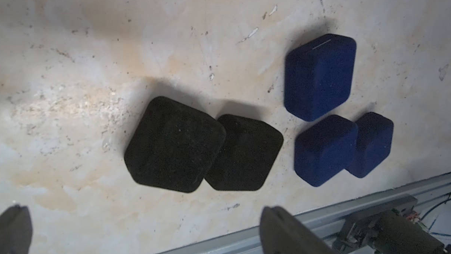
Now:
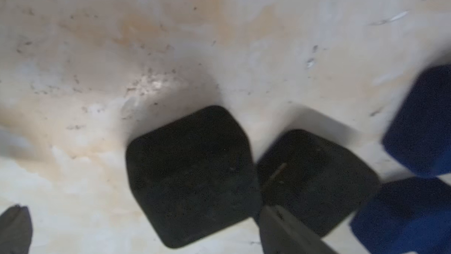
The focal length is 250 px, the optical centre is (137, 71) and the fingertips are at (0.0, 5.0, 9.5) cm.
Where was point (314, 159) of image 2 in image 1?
[234, 134]
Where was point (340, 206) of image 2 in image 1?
[263, 159]
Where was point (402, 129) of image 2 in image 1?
[290, 94]
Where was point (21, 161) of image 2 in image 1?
[44, 204]
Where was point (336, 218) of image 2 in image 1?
[266, 168]
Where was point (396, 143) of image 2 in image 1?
[291, 105]
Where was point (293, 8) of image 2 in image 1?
[186, 51]
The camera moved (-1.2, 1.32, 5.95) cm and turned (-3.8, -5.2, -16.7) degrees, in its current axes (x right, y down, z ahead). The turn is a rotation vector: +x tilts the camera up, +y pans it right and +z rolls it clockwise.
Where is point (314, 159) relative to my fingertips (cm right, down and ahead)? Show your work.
In image 1: (234, 134)
Lens distortion: small
With the camera's turn undone = (234, 134) rotated by (3.8, 5.2, 16.7) degrees = (238, 148)
Disparity in x = 238 − 314 = -76 px
Pixels from centre = 238 − 137 = 101 px
Depth = (focal length × move right − pixels from centre × move ahead) / disparity = (250 × (-1.2) − 101 × 5.95) / (-76) = (-300 − 600.95) / (-76) = -900.95 / (-76) = 11.9 cm
Right of the camera ≈ 8.4 cm
Down from the camera ≈ 3.9 cm
From the fingertips = (right, down, depth) − fingertips = (8.4, 3.9, 11.9) − (0.0, 5.0, 9.5) = (8.4, -1.1, 2.4) cm
Would closing now pinch that exact spot? no
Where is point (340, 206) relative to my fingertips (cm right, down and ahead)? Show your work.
In image 1: (263, 159)
Lens distortion: small
With the camera's turn undone = (263, 159) rotated by (3.8, 5.2, 16.7) degrees = (259, 181)
Disparity in x = 259 − 340 = -81 px
Pixels from centre = 259 − 137 = 122 px
Depth = (focal length × move right − pixels from centre × move ahead) / disparity = (250 × (-1.2) − 122 × 5.95) / (-81) = (-300 − 725.9) / (-81) = -1025.9 / (-81) = 12.7 cm
Right of the camera ≈ 10.3 cm
Down from the camera ≈ 6.4 cm
From the fingertips = (right, down, depth) − fingertips = (10.3, 6.4, 12.7) − (0.0, 5.0, 9.5) = (10.3, 1.4, 3.2) cm
Would closing now pinch that exact spot? no
